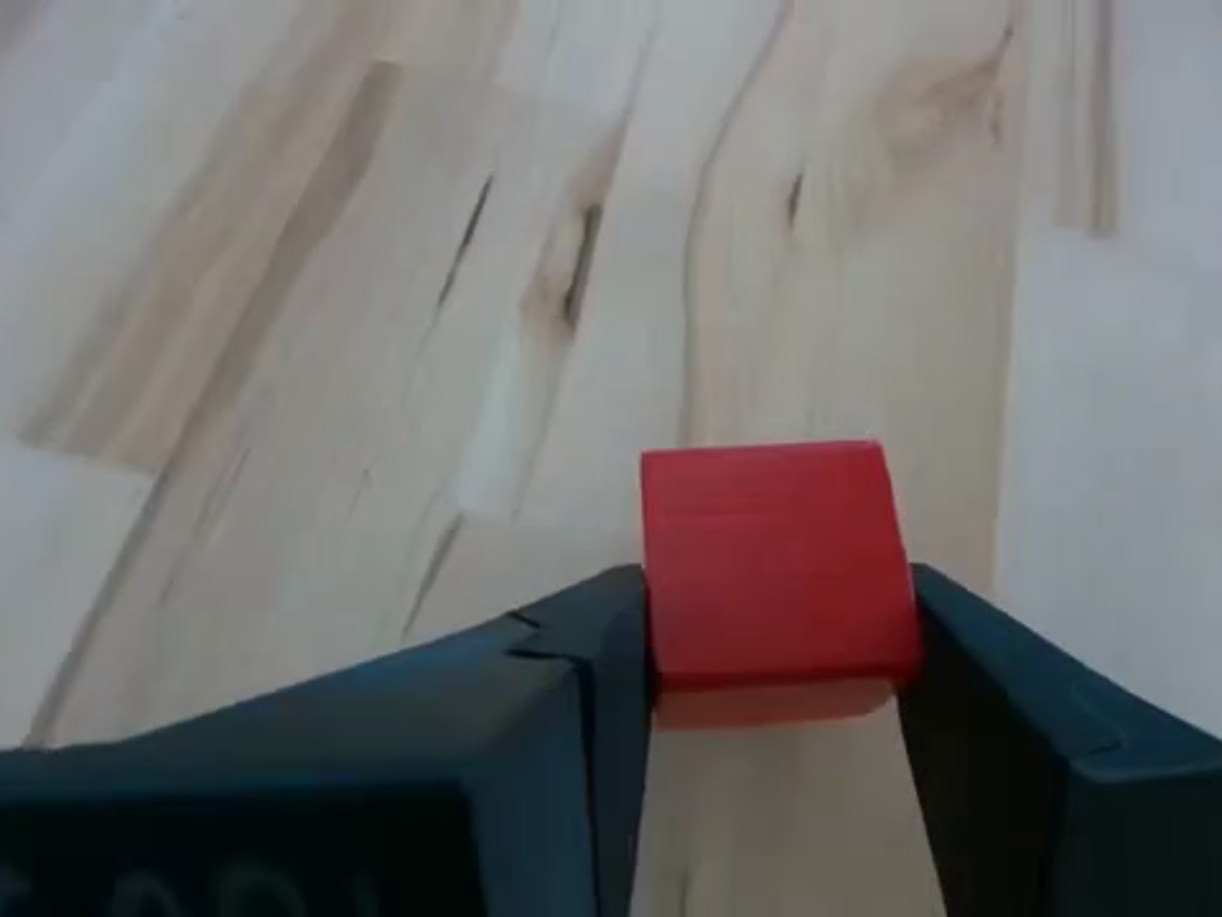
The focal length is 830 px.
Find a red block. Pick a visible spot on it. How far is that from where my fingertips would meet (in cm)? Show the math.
Where the fingertips would meet: pixel (766, 611), depth ≈ 11.0 cm
Red block: pixel (775, 561), depth ≈ 9.6 cm
Forward = object depth - fingertip depth = 9.6 - 11.0 = -1.4 cm
Right of the fingertips ≈ 0.0 cm
Down from the fingertips ≈ -0.8 cm
Total distance = √(forward² + right² + down²) = √((-1.4)² + 0.0² + (-0.8)²) = 1.6 cm
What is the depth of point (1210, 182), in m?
0.173
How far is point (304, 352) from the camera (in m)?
0.137
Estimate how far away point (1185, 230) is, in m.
0.167
